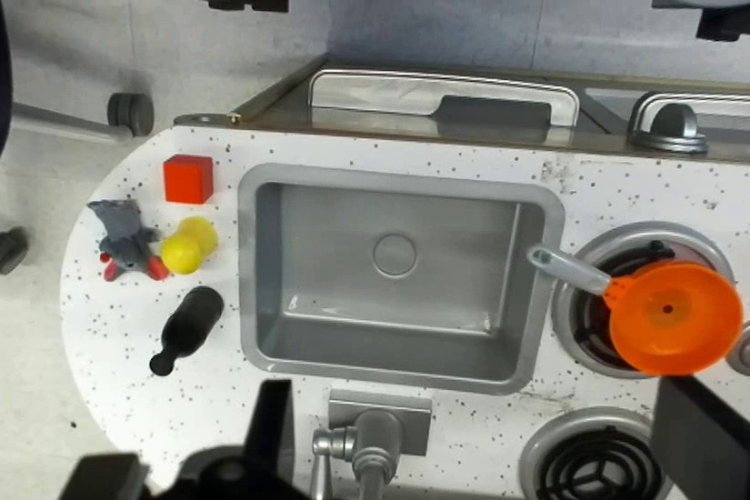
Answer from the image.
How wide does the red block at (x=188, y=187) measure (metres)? roughly 0.035 m
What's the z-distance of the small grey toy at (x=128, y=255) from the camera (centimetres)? About 52.1 cm.
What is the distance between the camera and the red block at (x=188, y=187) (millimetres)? That's 493 mm.
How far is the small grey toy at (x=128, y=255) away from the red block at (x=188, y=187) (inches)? That's roughly 3.0 in.
